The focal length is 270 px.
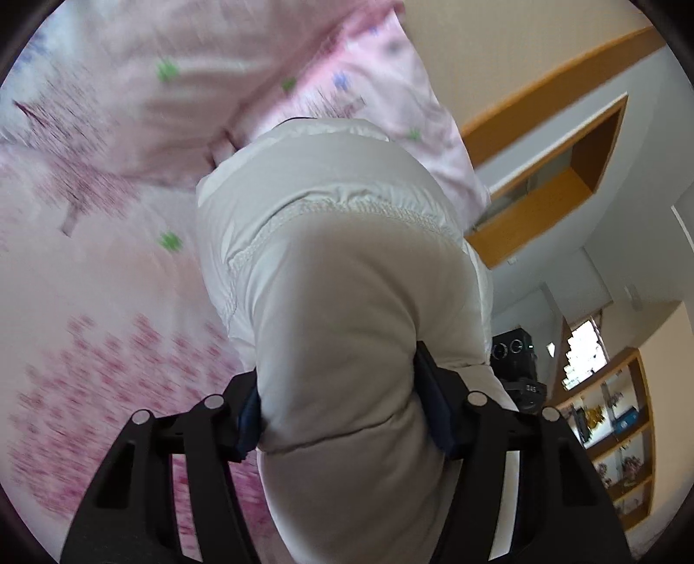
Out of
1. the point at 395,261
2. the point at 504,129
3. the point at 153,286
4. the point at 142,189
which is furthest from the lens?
the point at 504,129

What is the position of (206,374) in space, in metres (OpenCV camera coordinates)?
(-0.113, 0.073, 0.186)

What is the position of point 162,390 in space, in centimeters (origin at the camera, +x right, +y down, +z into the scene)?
(-13.4, 7.7, 14.9)

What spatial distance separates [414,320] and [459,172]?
407mm

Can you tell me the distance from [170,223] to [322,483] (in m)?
0.269

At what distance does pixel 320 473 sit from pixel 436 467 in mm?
44

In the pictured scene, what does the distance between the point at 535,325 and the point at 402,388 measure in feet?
15.632

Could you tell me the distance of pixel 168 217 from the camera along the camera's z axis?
230 mm

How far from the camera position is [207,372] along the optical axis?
0.188 m

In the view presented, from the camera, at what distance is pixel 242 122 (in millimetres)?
280

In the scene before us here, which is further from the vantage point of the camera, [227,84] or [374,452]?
[227,84]

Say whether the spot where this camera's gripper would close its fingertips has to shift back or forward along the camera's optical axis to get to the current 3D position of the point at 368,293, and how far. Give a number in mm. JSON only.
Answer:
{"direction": "back", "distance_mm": 36}

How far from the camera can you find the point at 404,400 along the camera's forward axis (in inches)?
3.58

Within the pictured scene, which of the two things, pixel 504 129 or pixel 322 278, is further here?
pixel 504 129

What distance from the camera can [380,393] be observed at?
3.42 inches

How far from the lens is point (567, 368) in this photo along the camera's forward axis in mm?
3117

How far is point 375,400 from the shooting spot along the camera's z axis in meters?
0.085

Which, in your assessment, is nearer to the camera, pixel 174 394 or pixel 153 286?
pixel 174 394

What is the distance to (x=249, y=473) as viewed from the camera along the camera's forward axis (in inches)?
6.30

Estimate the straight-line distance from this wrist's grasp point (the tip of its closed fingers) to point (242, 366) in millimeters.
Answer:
132

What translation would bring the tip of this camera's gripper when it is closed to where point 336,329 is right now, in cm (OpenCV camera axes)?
(-0.3, -2.0, -4.3)

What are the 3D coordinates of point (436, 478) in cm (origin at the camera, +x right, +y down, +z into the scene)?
(3.4, 7.4, 7.8)

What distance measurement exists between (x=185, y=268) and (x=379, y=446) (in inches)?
9.07

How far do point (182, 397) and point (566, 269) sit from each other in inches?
186.47

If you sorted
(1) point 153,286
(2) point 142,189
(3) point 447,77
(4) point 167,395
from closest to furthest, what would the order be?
(4) point 167,395 → (1) point 153,286 → (2) point 142,189 → (3) point 447,77

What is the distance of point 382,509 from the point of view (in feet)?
0.223

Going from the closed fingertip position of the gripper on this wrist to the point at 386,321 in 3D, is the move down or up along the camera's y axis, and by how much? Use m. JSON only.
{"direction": "up", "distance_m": 0.021}
